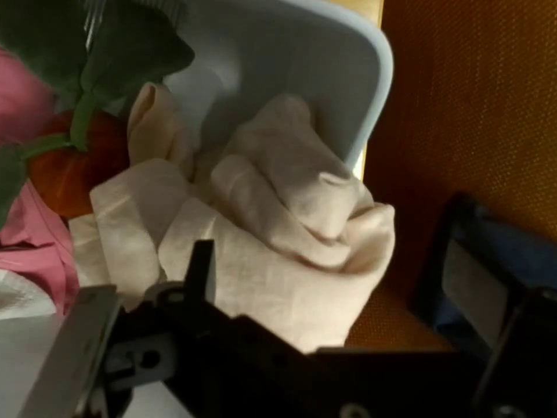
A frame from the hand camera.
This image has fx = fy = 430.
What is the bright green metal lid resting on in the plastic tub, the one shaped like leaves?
The leaf shapes look soft, not metal.
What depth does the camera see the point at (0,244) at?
Around 33.2 cm
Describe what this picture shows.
A dark gripper is over a pale plastic tub holding a crumpled cream cloth, something pink, and a reddish-orange round object with green leaf shapes, with an orange-brown woven surface to the right.
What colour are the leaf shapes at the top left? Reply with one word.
Green
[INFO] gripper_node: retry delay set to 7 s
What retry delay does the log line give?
The log line gives a retry delay of 7 s.
